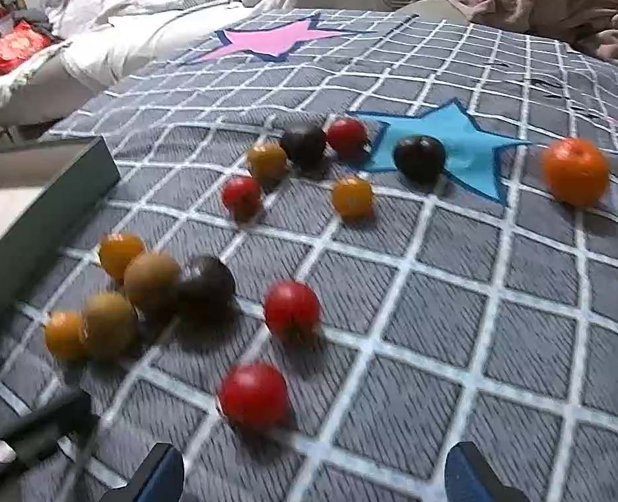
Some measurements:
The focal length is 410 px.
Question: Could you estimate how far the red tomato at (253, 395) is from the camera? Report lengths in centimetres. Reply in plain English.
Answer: The distance between the lens and the red tomato at (253, 395) is 11.6 cm.

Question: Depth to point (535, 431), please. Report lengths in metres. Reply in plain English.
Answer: In this image, the depth of point (535, 431) is roughly 0.110 m.

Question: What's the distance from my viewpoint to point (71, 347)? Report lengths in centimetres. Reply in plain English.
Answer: In this image, the depth of point (71, 347) is roughly 14.7 cm.

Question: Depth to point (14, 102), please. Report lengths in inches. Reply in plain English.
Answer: The distance between the lens and point (14, 102) is 69.9 in.

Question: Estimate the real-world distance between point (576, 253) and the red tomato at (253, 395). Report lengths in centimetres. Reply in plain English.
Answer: distance from point (576, 253) to the red tomato at (253, 395) is roughly 15.9 cm

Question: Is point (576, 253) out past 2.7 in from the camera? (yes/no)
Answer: yes

